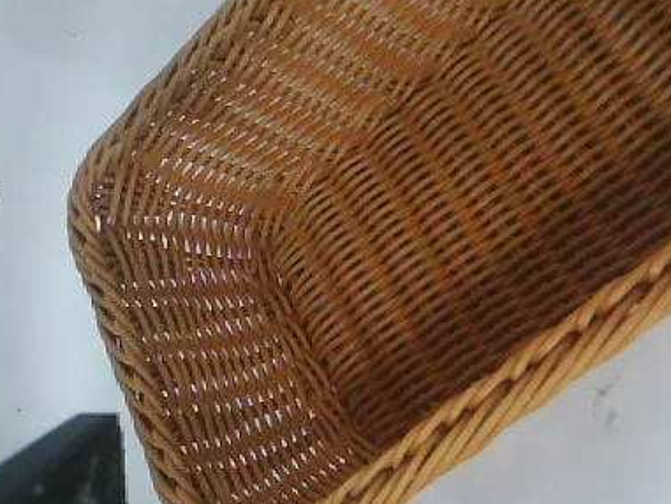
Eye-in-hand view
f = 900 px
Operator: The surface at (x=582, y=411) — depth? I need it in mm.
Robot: Its depth is about 313 millimeters.
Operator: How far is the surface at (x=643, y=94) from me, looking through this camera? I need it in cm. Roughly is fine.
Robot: About 31 centimeters from the camera.
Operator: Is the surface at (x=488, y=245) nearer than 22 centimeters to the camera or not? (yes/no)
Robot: no
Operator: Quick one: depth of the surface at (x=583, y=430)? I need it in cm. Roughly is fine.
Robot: Its depth is about 31 centimeters.
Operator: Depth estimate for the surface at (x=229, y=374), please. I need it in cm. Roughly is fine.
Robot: Depth: 35 centimeters.
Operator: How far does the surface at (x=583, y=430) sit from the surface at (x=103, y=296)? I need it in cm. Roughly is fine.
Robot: ~18 centimeters
